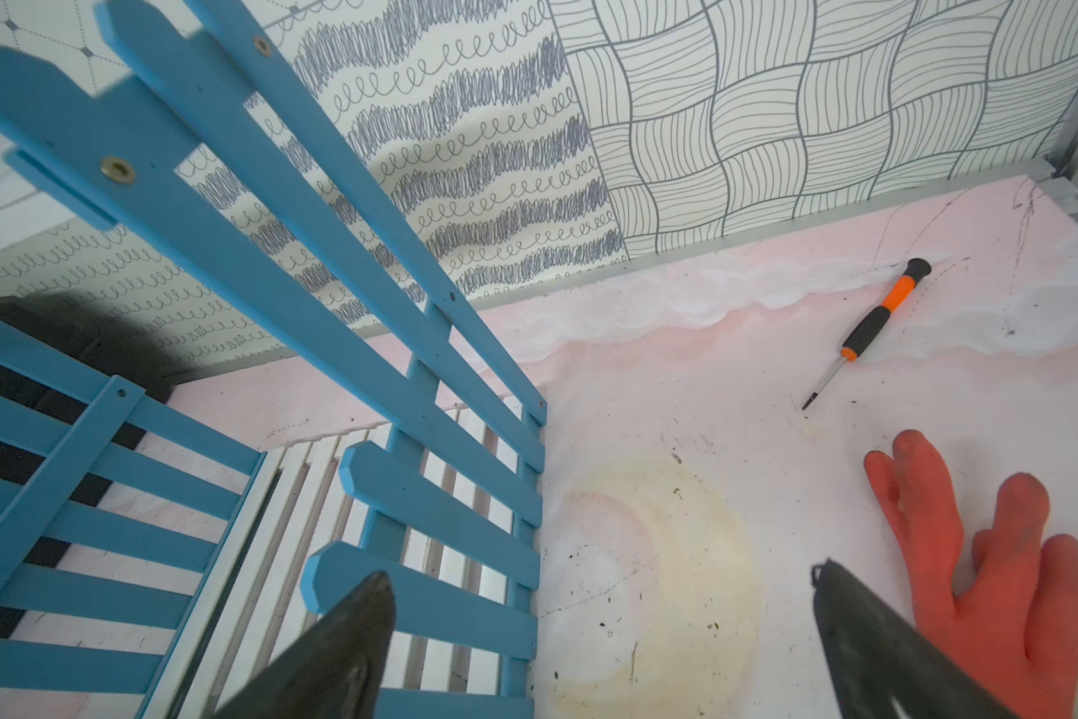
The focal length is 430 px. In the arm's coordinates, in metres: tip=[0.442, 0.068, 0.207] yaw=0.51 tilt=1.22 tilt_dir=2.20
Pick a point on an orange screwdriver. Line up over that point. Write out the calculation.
Orange screwdriver: at (862, 333)
Going straight down, the gripper lands at: (705, 693)
Offset right in the picture ≈ 0.140 m
Offset up in the picture ≈ 0.185 m
Picture right, in the arm's axes = (cos(yaw), sin(yaw)) = (cos(0.51), sin(0.51)) = (0.873, 0.488)
Picture up, in the arm's axes = (-sin(yaw), cos(yaw)) = (-0.488, 0.873)
Move = offset right × picture right + offset up × picture up = 0.140 × (0.873, 0.488) + 0.185 × (-0.488, 0.873) = (0.032, 0.230) m
Target = tip + move = (0.442, 0.068) + (0.032, 0.230) = (0.474, 0.298) m
Distance to move = √(0.032² + 0.230²) = 0.232 m
Lined up before moving (within 0.02 m)? 0.232 ≥ 0.02, so no
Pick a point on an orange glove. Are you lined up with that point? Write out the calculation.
Orange glove: at (1008, 630)
Going straight down, the gripper lands at: (705, 693)
Offset right in the picture ≈ 0.134 m
Offset up in the picture ≈ 0.014 m
Picture right, in the arm's axes = (cos(yaw), sin(yaw)) = (cos(0.51), sin(0.51)) = (0.873, 0.488)
Picture up, in the arm's axes = (-sin(yaw), cos(yaw)) = (-0.488, 0.873)
Move = offset right × picture right + offset up × picture up = 0.134 × (0.873, 0.488) + 0.014 × (-0.488, 0.873) = (0.110, 0.078) m
Target = tip + move = (0.442, 0.068) + (0.110, 0.078) = (0.552, 0.146) m
Distance to move = √(0.110² + 0.078²) = 0.135 m
Lined up (within 0.02 m)? 0.135 ≥ 0.02, so no
